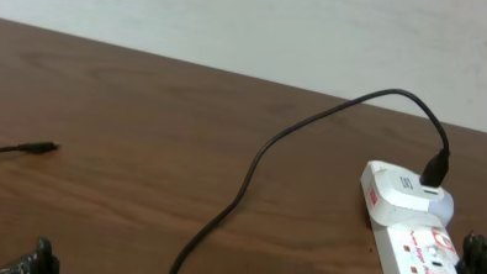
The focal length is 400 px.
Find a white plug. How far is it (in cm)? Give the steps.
Pixel: (411, 207)
Opposite edges: (383, 270), (455, 253)
Size in pixels = √((455 - 383)² + (270 - 253)²) = 74 px
Real size ≈ 6.1 cm
Distance from the camera = focal length × real size / size in pixels = 400 × 6.1 / 74 = 33.0 cm
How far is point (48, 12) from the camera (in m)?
0.594
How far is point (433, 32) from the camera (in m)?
0.564
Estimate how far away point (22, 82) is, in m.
0.484
